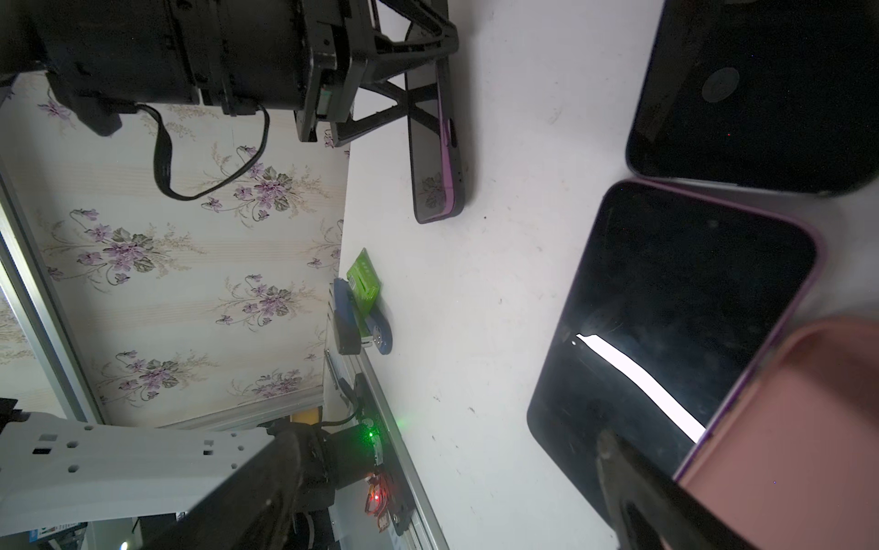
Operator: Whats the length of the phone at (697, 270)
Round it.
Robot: 15 cm
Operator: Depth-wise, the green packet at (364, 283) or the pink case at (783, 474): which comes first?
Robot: the pink case
